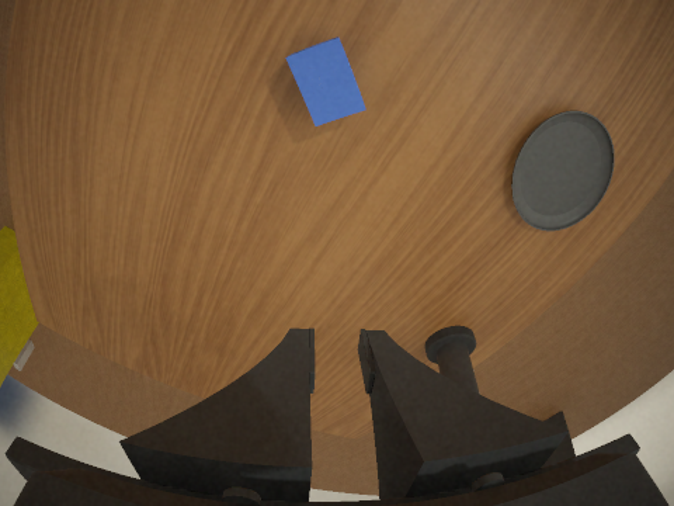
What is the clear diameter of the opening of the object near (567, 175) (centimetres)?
15.8 cm
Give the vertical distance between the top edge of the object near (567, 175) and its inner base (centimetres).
1.1 cm
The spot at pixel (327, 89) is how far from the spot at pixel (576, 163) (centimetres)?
31.6 cm
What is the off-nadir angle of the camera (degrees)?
38 deg
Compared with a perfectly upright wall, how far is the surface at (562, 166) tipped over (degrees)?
90 deg
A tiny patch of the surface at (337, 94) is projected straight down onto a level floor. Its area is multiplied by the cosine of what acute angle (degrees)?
0 deg
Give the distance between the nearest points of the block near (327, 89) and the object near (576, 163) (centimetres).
18.2 cm
